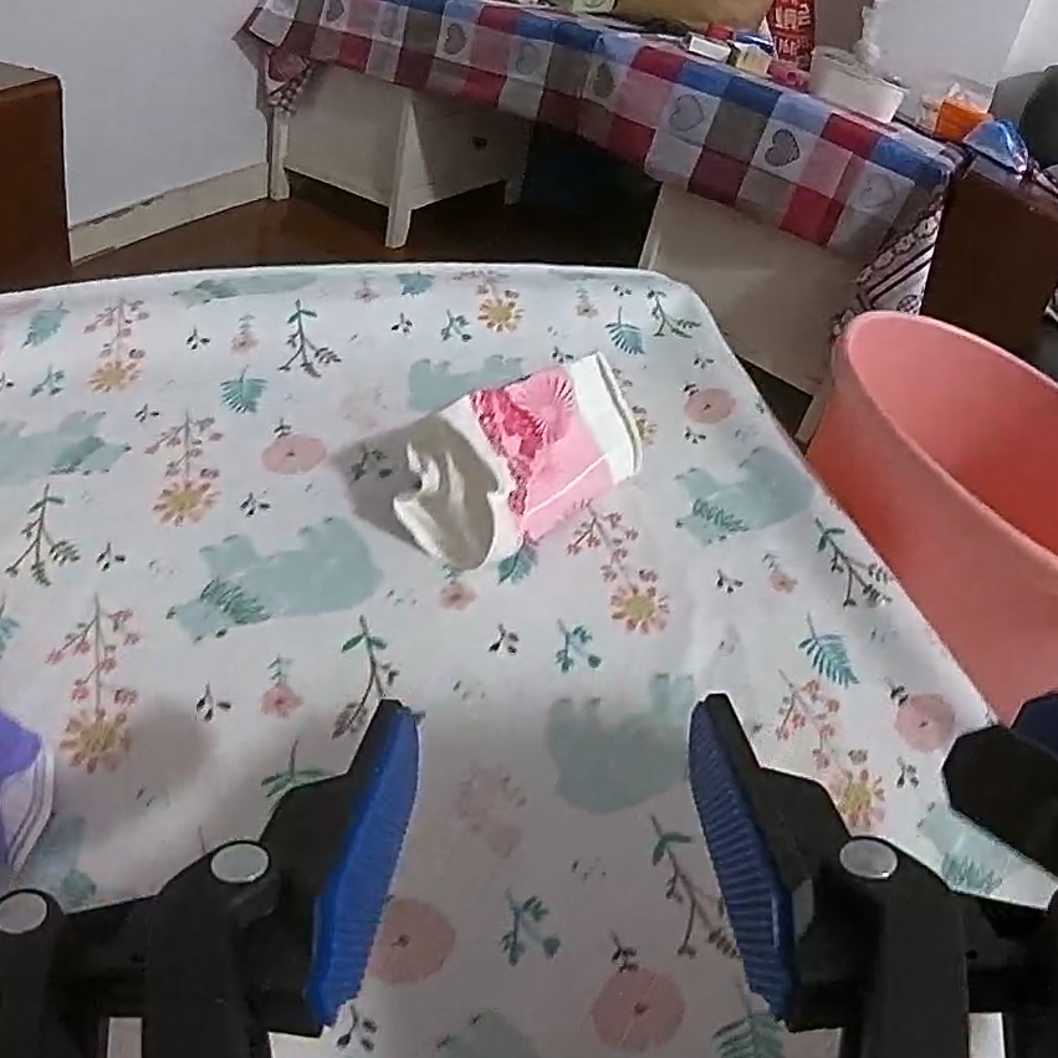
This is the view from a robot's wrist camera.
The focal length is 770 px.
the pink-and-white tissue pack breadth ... 5.3 cm.
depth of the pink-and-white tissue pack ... 23.6 cm.
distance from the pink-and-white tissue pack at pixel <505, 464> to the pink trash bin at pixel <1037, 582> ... 20.2 cm.
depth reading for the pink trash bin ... 24.9 cm.
